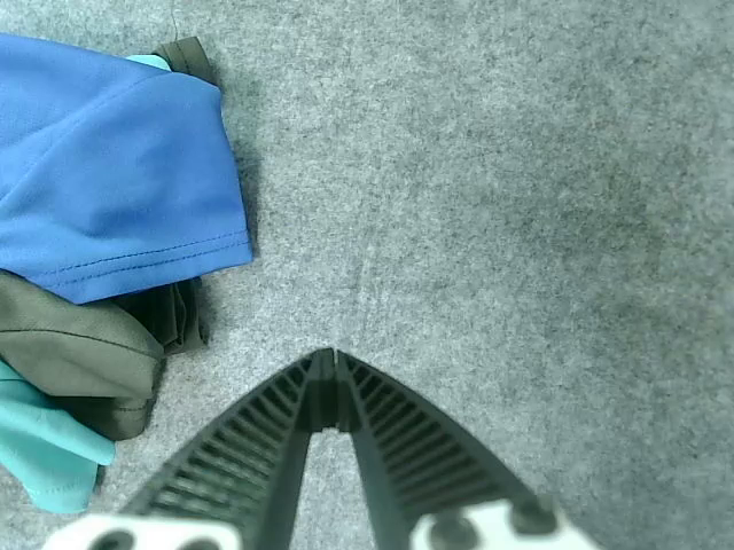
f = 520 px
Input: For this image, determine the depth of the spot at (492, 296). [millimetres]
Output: That's 263 mm.
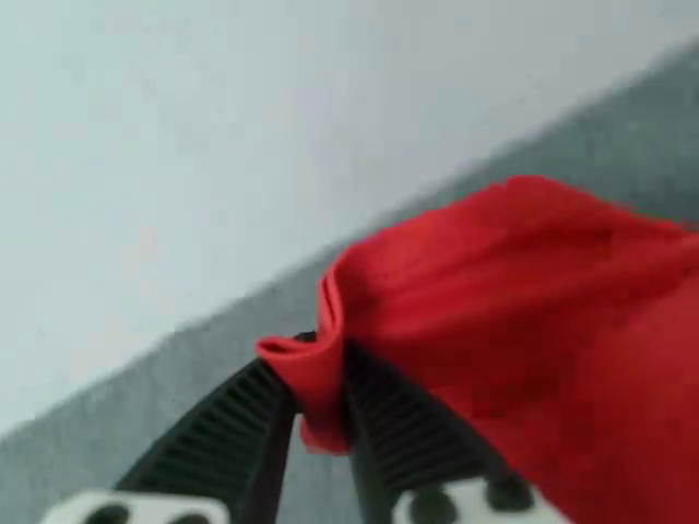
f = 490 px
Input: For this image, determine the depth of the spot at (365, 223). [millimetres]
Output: That's 350 mm.
